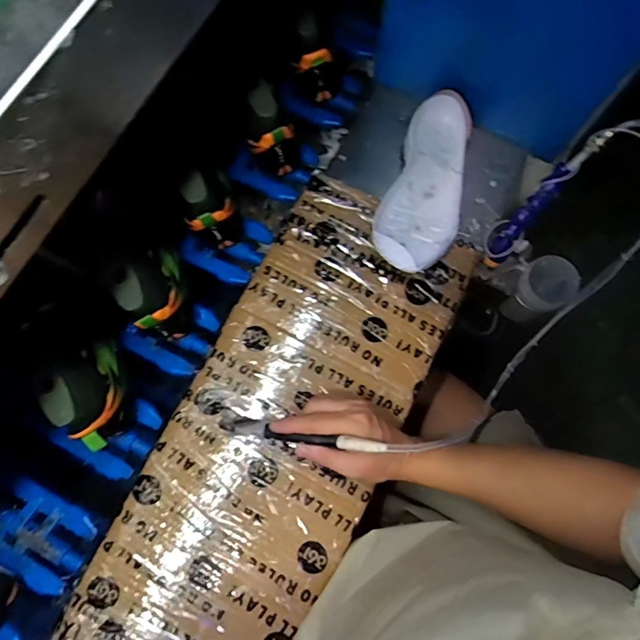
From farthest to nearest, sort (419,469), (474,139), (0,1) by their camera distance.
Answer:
1. (474,139)
2. (419,469)
3. (0,1)

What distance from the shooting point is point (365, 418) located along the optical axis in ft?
1.580

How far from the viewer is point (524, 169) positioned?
70.3cm

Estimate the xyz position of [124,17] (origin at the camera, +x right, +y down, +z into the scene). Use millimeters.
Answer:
(-108, -167, 265)

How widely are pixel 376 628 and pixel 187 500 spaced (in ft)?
0.844

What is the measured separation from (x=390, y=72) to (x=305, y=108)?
0.931ft

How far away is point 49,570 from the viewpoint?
54.7cm

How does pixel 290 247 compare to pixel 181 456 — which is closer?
pixel 181 456

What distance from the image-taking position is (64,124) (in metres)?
0.266

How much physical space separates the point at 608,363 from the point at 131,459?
1.352 m

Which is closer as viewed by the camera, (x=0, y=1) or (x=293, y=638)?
(x=0, y=1)

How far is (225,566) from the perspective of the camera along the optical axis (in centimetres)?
50.9

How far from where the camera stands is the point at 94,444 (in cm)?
49.6

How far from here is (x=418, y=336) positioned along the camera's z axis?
58.7 cm

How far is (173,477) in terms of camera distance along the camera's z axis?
1.733ft

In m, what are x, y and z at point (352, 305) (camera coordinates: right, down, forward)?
(0.040, -0.017, 0.592)

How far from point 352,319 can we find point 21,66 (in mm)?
417

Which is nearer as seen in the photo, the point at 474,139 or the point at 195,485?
the point at 195,485

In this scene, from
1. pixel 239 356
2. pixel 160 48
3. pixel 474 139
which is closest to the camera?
pixel 160 48

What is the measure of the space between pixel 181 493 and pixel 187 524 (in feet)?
0.111

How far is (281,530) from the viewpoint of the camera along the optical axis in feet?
1.717

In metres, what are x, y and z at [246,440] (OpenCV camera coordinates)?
(-0.084, 0.137, 0.543)

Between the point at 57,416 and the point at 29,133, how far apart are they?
31.2cm
